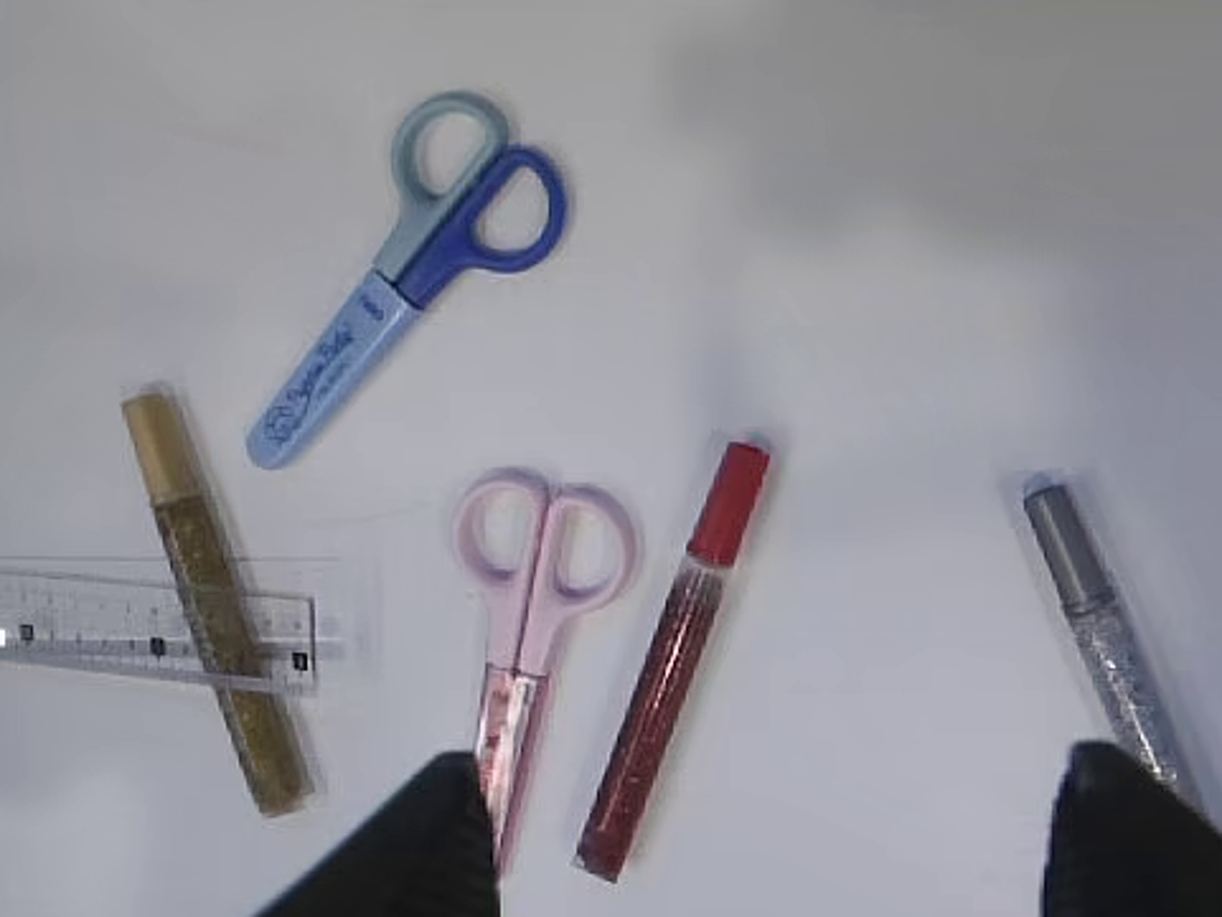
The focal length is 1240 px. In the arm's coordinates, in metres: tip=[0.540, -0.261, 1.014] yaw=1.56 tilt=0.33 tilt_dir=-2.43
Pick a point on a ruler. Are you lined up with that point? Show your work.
Ruler: at (72, 621)
Where the gripper would land: (932, 472)
Offset right in the image ~ -0.265 m
Offset up in the image ~ -0.053 m
Image right, in the arm's axes = (cos(yaw), sin(yaw)) = (cos(1.56), sin(1.56)) = (0.011, 1.000)
Image up, in the arm's axes = (-sin(yaw), cos(yaw)) = (-1.000, 0.011)
Move = offset right * image right + offset up * image up = -0.265 * (0.011, 1.000) + (-0.053) * (-1.000, 0.011) = (0.050, -0.266) m
Target = tip + move = (0.540, -0.261) + (0.050, -0.266) = (0.590, -0.527) m
Length of the move = sqrt(0.050**2 + (-0.266)**2) = 0.271 m
Lined up (within 0.02 m)? 0.271 >= 0.02, so no
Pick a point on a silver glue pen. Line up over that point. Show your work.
Silver glue pen: at (1088, 595)
Where the gripper would land: (932, 472)
Offset right in the image ~ 0.040 m
Offset up in the image ~ -0.029 m
Image right, in the arm's axes = (cos(yaw), sin(yaw)) = (cos(1.56), sin(1.56)) = (0.011, 1.000)
Image up, in the arm's axes = (-sin(yaw), cos(yaw)) = (-1.000, 0.011)
Move = offset right * image right + offset up * image up = 0.040 * (0.011, 1.000) + (-0.029) * (-1.000, 0.011) = (0.029, 0.040) m
Target = tip + move = (0.540, -0.261) + (0.029, 0.040) = (0.569, -0.221) m
Length of the move = sqrt(0.029**2 + 0.040**2) = 0.049 m
Lined up already (within 0.02 m)? 0.049 >= 0.02, so no
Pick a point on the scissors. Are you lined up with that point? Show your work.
Scissors: at (433, 240)
Where the gripper would land: (932, 472)
Offset right in the image ~ -0.139 m
Offset up in the image ~ 0.062 m
Image right, in the arm's axes = (cos(yaw), sin(yaw)) = (cos(1.56), sin(1.56)) = (0.011, 1.000)
Image up, in the arm's axes = (-sin(yaw), cos(yaw)) = (-1.000, 0.011)
Move = offset right * image right + offset up * image up = -0.139 * (0.011, 1.000) + 0.062 * (-1.000, 0.011) = (-0.064, -0.138) m
Target = tip + move = (0.540, -0.261) + (-0.064, -0.138) = (0.476, -0.399) m
Length of the move = sqrt((-0.064)**2 + (-0.138)**2) = 0.152 m
Lined up (within 0.02 m)? 0.152 >= 0.02, so no
